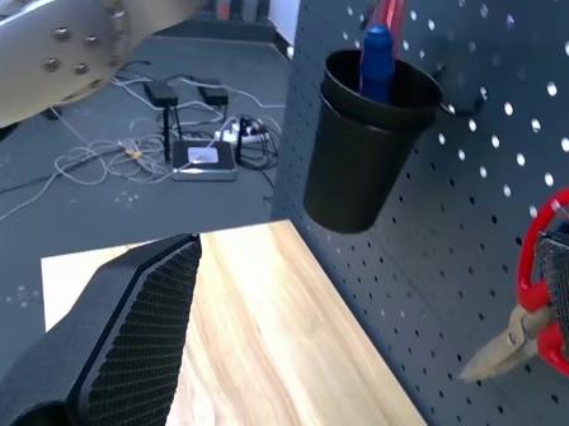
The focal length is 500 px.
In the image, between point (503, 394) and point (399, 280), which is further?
point (399, 280)

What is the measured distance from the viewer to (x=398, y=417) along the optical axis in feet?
1.404

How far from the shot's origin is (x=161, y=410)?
8.3 centimetres

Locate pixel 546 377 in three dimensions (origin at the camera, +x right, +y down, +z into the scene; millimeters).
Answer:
(158, 99, 292)

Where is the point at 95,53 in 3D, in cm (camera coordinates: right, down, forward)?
(-7.0, -6.0, 19.0)

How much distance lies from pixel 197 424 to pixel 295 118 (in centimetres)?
37.1

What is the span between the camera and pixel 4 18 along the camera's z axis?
17.1cm

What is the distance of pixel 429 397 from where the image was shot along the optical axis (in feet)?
1.380

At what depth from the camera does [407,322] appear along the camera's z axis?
43.6cm

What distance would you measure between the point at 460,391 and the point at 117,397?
0.367 meters

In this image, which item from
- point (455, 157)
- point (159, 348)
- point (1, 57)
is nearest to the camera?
point (159, 348)

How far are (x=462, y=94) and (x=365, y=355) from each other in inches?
10.74

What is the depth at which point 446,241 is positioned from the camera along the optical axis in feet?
1.178

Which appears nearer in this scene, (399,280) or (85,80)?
(85,80)

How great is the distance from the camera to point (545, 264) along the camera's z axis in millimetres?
102

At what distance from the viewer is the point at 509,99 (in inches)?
11.06

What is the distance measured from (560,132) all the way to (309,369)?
1.018 ft
